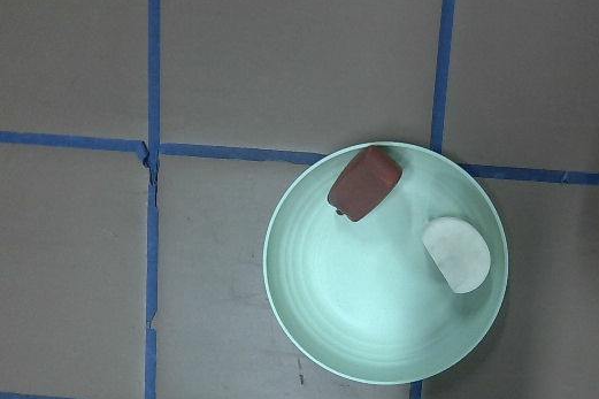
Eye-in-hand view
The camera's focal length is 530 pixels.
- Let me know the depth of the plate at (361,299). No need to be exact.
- 46 centimeters
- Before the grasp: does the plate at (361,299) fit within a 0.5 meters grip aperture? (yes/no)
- yes
